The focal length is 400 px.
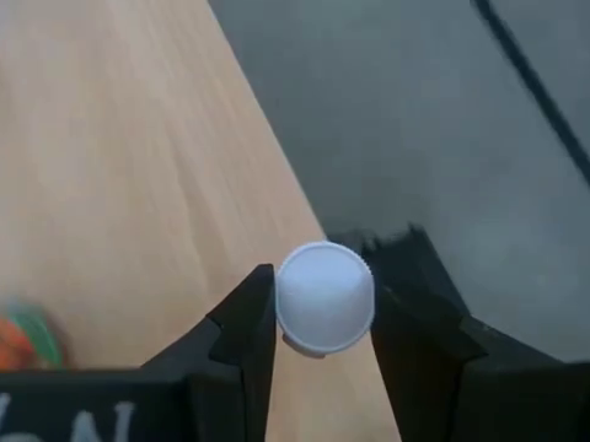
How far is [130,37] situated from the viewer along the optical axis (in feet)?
0.66

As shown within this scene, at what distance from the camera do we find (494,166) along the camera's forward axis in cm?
119.4

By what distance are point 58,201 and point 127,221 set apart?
0.107 feet

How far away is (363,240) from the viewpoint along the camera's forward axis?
2.683ft

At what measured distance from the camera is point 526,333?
1.11m

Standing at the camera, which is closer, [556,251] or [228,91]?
[228,91]

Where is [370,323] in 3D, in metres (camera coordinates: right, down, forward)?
(0.018, 0.024, 0.094)

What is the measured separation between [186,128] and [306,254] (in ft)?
0.41

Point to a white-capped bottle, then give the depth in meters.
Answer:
(322, 298), 0.098 meters

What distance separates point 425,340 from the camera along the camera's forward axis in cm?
6.8

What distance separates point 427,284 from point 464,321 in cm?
66.1

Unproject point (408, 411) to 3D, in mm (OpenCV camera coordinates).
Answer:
(22, 36, 76)

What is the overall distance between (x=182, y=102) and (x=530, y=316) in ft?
3.96

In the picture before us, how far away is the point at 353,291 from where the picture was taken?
0.323 feet

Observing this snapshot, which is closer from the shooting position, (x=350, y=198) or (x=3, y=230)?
(x=3, y=230)

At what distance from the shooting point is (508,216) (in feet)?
3.83

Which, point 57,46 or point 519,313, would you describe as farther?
point 519,313

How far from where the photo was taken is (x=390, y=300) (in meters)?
0.08
